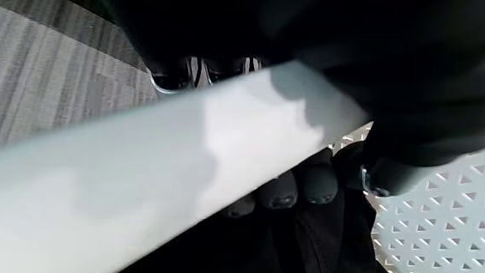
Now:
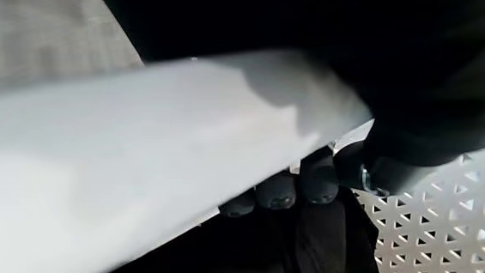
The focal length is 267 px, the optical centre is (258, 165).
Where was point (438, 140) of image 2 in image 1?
on the gripper
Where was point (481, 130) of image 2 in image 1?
on the gripper
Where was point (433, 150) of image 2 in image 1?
on the gripper
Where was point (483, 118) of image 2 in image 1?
on the gripper
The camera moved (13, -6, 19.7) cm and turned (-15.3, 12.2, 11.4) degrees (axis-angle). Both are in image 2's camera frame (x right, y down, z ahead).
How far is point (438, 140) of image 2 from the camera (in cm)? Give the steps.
In image 1: it moves with the camera, so can't triangulate
Estimated depth ~ 7.0 cm
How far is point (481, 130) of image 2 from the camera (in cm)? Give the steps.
In image 1: it moves with the camera, so can't triangulate
Estimated depth ~ 6.4 cm
